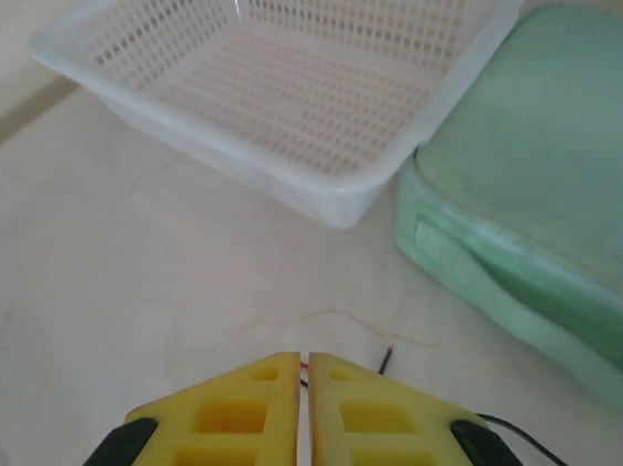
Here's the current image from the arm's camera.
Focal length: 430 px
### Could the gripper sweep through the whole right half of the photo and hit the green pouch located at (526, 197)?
yes

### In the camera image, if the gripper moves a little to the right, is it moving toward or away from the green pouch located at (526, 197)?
toward

